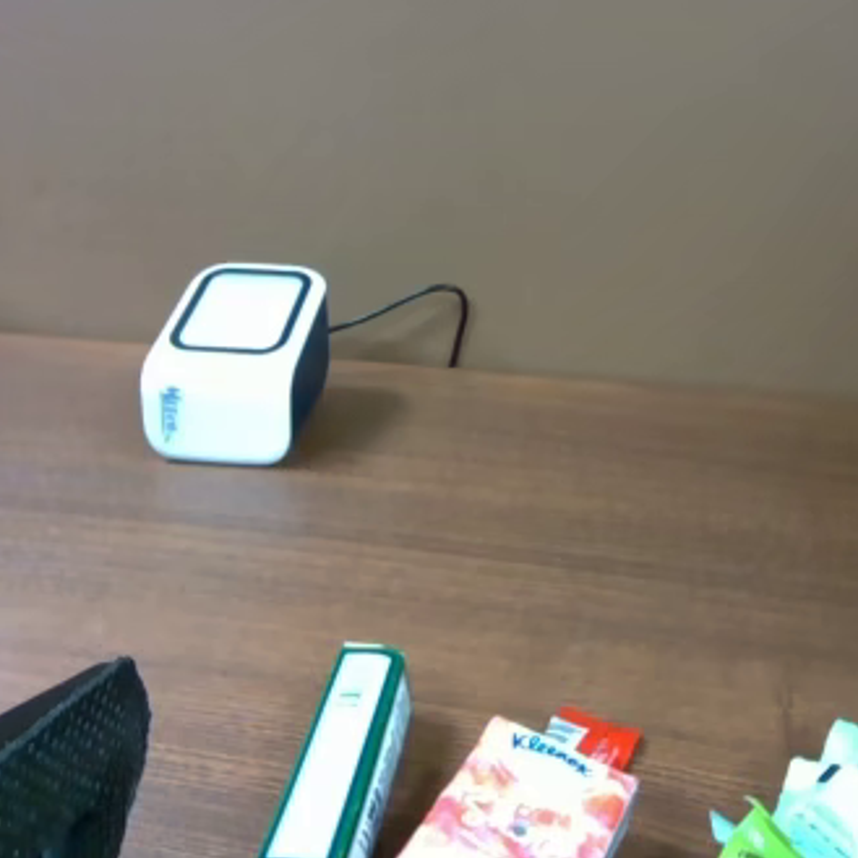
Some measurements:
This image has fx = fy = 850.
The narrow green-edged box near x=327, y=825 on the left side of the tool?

yep

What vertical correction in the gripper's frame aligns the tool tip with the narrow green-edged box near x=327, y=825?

0.149 metres down

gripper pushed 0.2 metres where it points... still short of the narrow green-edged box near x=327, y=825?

nope

